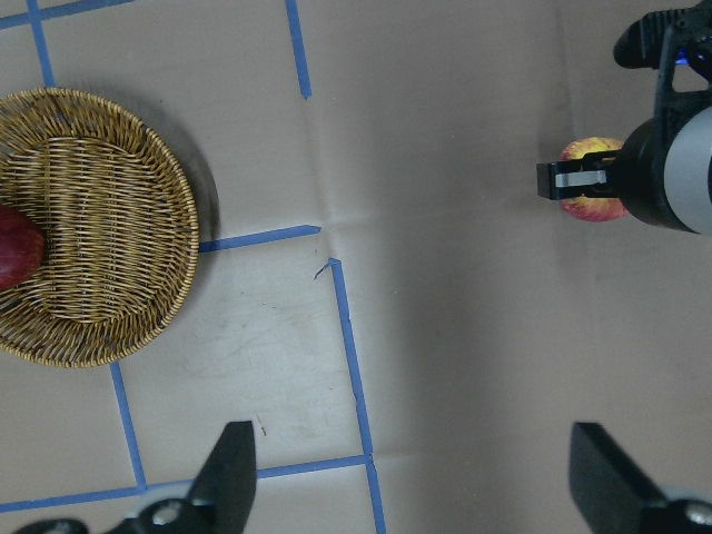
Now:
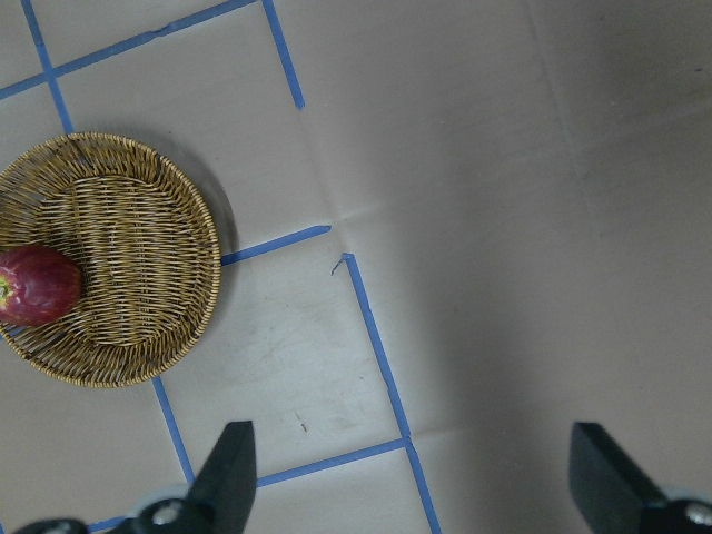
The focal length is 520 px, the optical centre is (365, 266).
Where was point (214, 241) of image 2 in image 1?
[194, 229]
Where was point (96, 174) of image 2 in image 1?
[73, 134]
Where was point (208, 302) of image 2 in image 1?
[180, 291]
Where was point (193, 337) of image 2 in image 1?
[158, 327]
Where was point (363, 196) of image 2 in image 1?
[359, 201]
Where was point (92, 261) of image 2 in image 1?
[59, 228]
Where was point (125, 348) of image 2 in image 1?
[83, 325]
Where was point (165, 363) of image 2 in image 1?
[125, 349]
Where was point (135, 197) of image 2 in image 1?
[113, 166]
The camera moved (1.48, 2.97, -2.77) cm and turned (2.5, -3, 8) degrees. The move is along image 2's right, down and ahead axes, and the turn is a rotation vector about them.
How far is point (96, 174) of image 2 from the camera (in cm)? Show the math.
In image 1: (73, 134)
Lens distortion: small
With the camera's turn undone = (73, 134) rotated by (-2.5, 3, -8) degrees = (97, 200)
Disparity in y = 200 - 174 = 26 px
Pixels from centre = 200 - 266 = -66 px
Depth = (focal length · move down - pixels from centre · move ahead) / disparity = (520 · 2.97 - (-66) · (-2.77)) / 26 = (1544.4 - 182.82) / 26 = 1361.58 / 26 = 52.4 cm
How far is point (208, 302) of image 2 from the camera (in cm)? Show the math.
In image 1: (180, 291)
Lens distortion: small
With the camera's turn undone = (180, 291) rotated by (-2.5, 3, -8) degrees = (216, 336)
Disparity in y = 336 - 302 = 34 px
Pixels from centre = 336 - 266 = 70 px
Depth = (focal length · move down - pixels from centre · move ahead) / disparity = (520 · 2.97 - 70 · (-2.77)) / 34 = (1544.4 - (-193.9)) / 34 = 1738.3 / 34 = 51.1 cm
